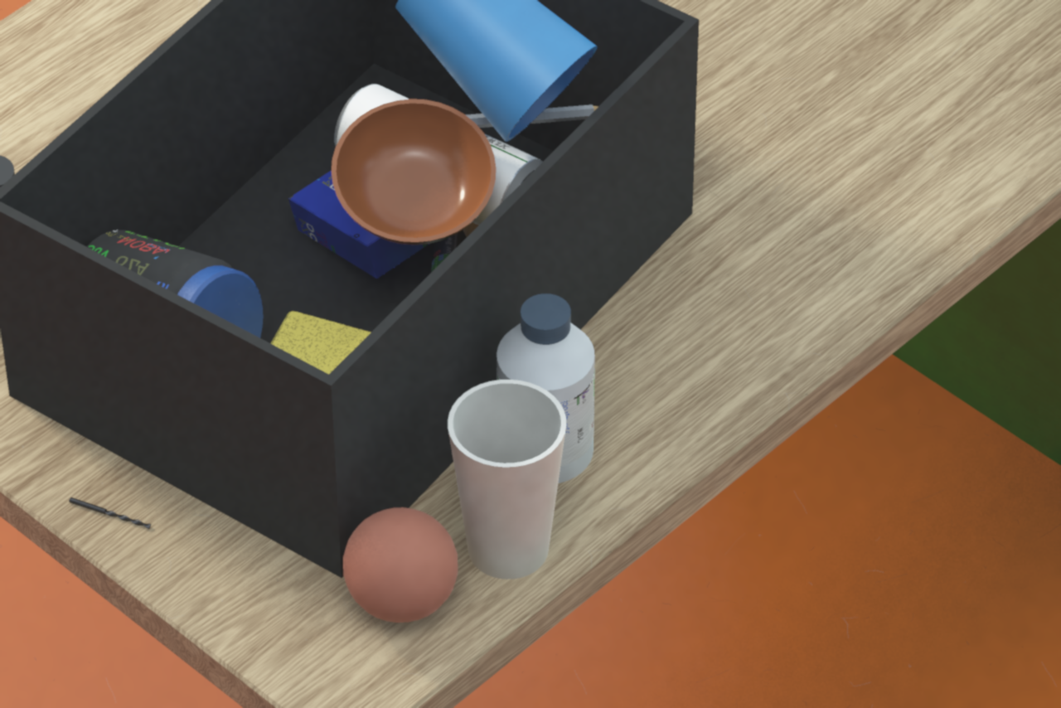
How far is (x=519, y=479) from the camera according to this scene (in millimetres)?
2497

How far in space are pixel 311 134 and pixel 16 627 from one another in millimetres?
694

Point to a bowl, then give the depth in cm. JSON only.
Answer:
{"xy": [414, 171], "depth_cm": 265.5}

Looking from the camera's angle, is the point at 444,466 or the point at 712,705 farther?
the point at 712,705

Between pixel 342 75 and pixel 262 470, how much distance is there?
0.395 m

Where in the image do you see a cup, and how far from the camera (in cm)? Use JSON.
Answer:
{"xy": [507, 473], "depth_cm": 249.1}

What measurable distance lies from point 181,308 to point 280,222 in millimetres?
292

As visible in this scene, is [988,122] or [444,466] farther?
[988,122]

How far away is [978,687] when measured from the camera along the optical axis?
332.6 cm

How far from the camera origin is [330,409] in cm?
246.8

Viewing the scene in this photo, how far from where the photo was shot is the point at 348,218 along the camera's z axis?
8.944ft

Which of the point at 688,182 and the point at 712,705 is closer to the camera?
the point at 688,182

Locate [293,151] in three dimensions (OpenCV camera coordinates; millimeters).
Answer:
(-156, -134, 2826)

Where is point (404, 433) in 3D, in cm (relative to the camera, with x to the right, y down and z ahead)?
(-7.5, 4.7, 256.3)

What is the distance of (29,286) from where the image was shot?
2.584 m

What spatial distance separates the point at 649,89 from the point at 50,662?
36.36 inches

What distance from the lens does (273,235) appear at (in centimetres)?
277.2

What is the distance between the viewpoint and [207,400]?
2.543m

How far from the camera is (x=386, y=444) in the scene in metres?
2.549
